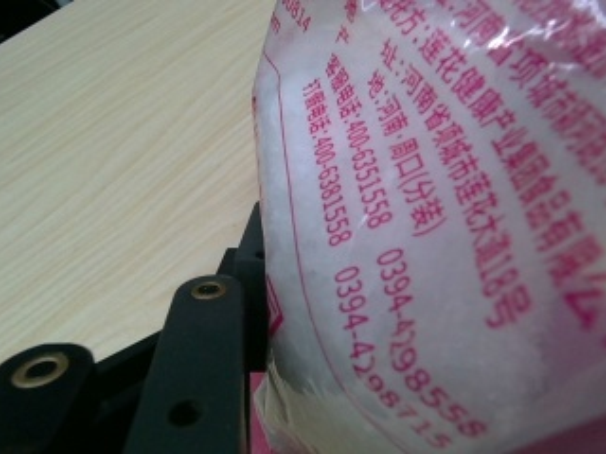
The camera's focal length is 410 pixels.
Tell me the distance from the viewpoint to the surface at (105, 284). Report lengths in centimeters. 19.7
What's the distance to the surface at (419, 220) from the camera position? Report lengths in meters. 0.063
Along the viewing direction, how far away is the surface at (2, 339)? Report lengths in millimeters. 195
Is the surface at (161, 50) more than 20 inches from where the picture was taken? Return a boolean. false
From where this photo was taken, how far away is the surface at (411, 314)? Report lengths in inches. 2.3
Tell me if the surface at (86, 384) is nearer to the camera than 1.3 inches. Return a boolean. false
